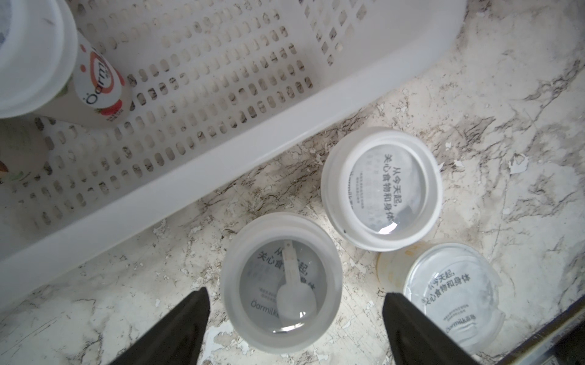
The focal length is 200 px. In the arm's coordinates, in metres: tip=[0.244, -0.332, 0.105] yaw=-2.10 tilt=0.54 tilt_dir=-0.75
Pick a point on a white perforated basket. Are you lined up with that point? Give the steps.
White perforated basket: pixel (246, 74)
Going straight down, the gripper lands at: (290, 284)
Offset right in the picture ~ -0.032 m
Offset up in the picture ~ 0.149 m
Picture right, in the arm's axes = (cos(yaw), sin(yaw)) = (cos(-2.10), sin(-2.10)) = (-0.505, -0.863)
Picture up, in the arm's axes = (-sin(yaw), cos(yaw)) = (0.863, -0.505)
Move = offset right * picture right + offset up * picture up = -0.032 * (-0.505, -0.863) + 0.149 * (0.863, -0.505) = (0.145, -0.048) m
New position = tip + move = (0.244, -0.332) + (0.145, -0.048) = (0.389, -0.380) m
Length of the move = sqrt(0.145**2 + (-0.048)**2) = 0.153 m
Lined up (within 0.02 m)? 0.153 >= 0.02, so no
